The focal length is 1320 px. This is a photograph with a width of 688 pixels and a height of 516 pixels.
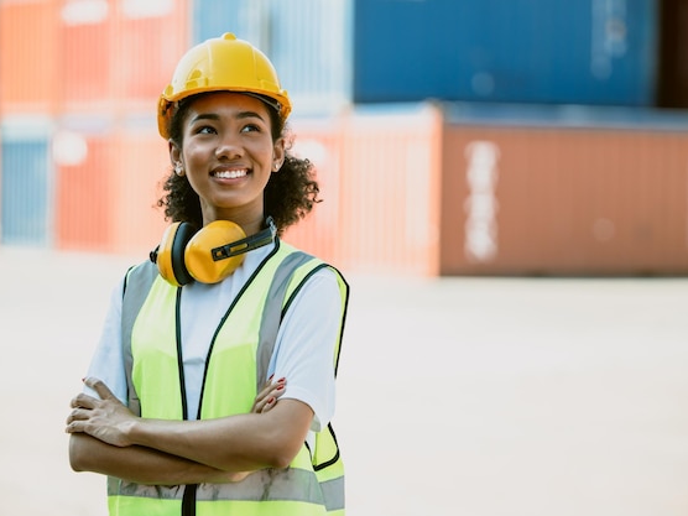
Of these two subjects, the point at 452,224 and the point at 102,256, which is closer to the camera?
the point at 452,224

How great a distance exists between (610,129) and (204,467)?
23526 millimetres

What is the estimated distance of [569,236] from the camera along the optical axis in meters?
25.2

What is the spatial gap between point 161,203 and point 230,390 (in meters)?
0.70

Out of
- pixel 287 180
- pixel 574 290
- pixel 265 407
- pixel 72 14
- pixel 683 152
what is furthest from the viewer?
pixel 72 14

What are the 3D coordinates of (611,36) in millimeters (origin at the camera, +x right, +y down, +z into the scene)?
(5379, -4448, 26469)

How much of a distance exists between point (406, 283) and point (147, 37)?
9.62 m

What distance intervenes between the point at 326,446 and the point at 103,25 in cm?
2856

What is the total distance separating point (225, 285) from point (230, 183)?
210 millimetres

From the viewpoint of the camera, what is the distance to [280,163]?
2.77 m

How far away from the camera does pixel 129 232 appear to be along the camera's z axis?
29.2 meters

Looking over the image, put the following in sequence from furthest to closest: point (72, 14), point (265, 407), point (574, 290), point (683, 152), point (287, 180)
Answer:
point (72, 14)
point (683, 152)
point (574, 290)
point (287, 180)
point (265, 407)

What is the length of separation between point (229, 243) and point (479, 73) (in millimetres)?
23318

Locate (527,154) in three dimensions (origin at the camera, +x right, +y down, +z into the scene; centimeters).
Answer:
(344, -195, 2471)

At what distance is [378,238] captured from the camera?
24326 millimetres

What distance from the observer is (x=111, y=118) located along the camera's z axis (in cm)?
2970

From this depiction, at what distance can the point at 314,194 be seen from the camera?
9.49 feet

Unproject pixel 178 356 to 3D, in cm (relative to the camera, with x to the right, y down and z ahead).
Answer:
(-30, 18, 238)

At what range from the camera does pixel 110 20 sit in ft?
97.5

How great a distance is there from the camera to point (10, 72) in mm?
32680

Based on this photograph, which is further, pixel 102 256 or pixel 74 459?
pixel 102 256

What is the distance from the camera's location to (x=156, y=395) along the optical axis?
2421mm
